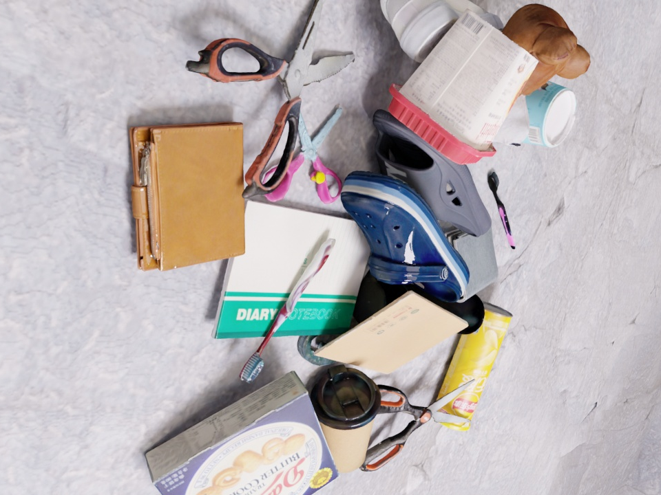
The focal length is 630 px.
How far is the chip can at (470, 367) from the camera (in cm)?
106.8
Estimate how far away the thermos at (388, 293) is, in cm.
89.9
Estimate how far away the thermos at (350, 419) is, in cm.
84.8
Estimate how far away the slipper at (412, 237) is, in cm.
75.5
